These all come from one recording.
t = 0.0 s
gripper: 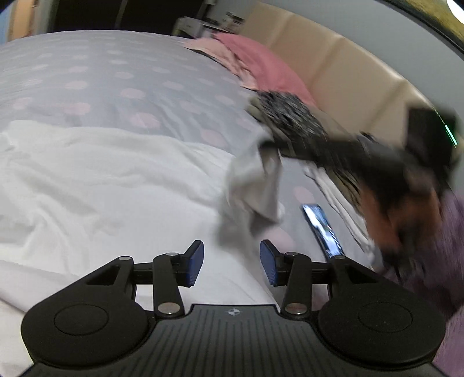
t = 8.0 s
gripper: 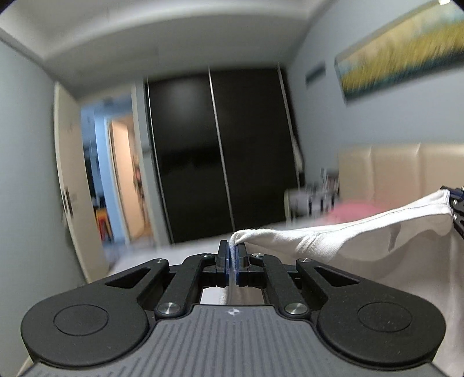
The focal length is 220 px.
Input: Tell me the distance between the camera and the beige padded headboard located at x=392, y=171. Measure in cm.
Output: approx. 113.5 cm
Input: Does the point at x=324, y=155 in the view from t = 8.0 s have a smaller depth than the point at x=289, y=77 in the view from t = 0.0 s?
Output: nope
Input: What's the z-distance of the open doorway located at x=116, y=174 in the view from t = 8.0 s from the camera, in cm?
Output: approx. 326.8 cm
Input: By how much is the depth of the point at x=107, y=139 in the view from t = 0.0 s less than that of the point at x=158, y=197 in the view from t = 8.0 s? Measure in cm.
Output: 196.6 cm
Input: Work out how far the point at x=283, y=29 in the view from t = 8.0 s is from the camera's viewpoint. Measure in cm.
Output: approx. 167.2 cm
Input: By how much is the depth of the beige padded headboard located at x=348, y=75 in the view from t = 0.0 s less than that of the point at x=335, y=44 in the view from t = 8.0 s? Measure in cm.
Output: 47.4 cm
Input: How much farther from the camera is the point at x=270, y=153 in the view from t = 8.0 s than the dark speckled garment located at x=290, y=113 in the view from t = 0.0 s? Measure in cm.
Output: 181.4 cm
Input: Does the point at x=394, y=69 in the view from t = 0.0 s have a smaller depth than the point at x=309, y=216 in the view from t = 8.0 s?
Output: yep
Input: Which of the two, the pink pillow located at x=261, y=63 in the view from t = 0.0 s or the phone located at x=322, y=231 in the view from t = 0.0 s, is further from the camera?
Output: the pink pillow
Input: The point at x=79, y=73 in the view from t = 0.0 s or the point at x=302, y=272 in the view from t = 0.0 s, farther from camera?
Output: the point at x=79, y=73 in the view from t = 0.0 s
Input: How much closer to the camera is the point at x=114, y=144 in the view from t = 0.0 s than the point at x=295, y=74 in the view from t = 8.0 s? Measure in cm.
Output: 186.3 cm
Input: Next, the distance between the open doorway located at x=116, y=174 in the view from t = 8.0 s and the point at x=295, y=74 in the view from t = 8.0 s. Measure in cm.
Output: approx. 312.9 cm
